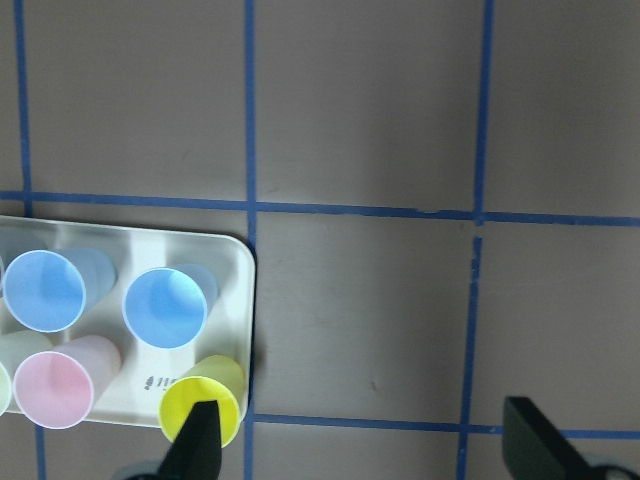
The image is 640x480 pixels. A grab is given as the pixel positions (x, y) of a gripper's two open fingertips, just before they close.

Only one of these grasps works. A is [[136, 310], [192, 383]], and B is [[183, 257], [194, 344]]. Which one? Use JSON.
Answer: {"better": "B", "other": "finger_hits_object"}

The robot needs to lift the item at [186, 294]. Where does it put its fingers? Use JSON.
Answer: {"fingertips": [[163, 257], [215, 323]]}

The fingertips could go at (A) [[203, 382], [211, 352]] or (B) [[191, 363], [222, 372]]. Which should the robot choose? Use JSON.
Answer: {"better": "A", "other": "too_narrow"}

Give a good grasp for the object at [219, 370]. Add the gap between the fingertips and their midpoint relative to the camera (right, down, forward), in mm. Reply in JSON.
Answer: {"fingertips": [[194, 385], [229, 353]], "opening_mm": 50, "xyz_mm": [-110, 127, 461]}

